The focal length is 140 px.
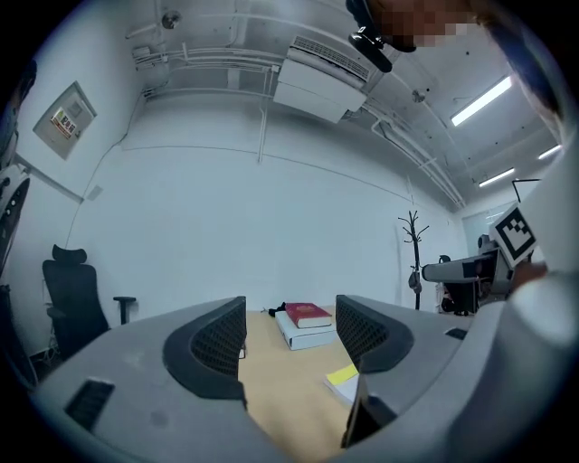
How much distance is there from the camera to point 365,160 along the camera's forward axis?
1712mm

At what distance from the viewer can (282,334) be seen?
55.0cm

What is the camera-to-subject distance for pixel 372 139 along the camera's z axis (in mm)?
1995

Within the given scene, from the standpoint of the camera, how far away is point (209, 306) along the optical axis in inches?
2.69

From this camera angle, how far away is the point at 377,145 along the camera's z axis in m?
2.004

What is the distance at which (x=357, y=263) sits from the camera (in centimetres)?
125.3

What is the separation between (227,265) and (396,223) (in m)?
2.058

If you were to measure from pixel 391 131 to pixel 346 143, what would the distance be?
0.681m

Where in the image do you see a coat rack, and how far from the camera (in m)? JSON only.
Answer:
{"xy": [416, 252], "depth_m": 1.306}

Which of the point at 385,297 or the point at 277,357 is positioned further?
the point at 385,297

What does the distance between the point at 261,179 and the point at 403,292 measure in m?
2.144

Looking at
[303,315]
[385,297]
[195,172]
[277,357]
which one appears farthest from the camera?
[385,297]

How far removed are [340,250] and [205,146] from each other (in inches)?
62.99

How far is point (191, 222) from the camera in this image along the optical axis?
0.878m

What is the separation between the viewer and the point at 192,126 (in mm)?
1025

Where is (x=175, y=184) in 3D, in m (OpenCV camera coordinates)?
(-0.957, -0.386, 0.885)

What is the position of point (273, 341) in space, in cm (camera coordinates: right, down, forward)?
(-8.1, 48.6, 50.2)

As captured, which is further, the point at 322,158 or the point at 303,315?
the point at 322,158
